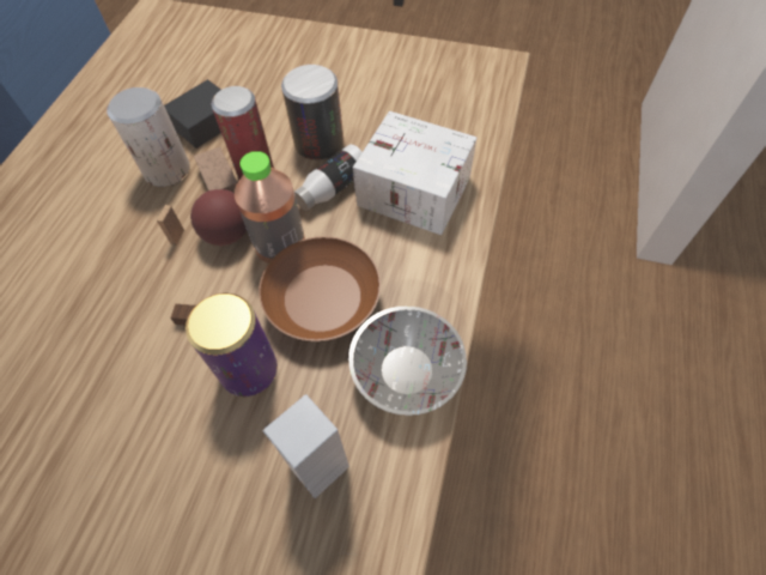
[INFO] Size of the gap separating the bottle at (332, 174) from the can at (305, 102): 2.0 centimeters
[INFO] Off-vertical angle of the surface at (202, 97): 90°
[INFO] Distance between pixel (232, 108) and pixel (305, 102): 9.5 centimeters
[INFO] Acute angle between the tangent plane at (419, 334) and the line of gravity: 45°
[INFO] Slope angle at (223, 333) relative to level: 0°
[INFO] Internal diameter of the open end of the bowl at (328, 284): 13.9 centimeters
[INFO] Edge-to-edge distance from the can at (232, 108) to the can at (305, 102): 4.1 centimeters
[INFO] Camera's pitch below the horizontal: 59°
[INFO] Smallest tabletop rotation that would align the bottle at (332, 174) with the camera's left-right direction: 46°
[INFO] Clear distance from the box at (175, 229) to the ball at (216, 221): 2.3 centimeters
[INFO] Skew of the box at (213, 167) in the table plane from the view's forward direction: 25°
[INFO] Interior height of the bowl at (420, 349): 3.4 centimeters
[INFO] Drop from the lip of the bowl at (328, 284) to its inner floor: 2.7 centimeters
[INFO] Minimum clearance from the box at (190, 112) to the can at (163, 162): 2.1 centimeters
